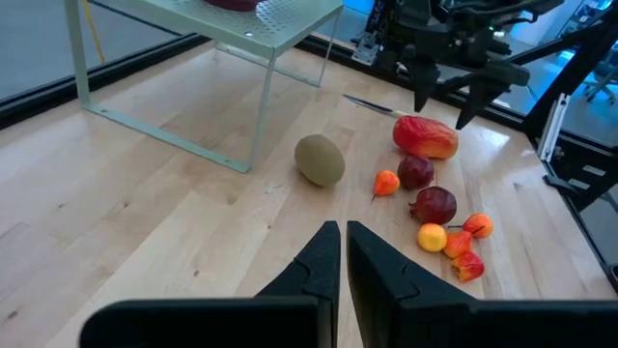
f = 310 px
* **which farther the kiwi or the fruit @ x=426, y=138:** fruit
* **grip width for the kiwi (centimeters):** 6.8
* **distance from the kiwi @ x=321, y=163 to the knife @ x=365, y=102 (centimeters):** 29.0
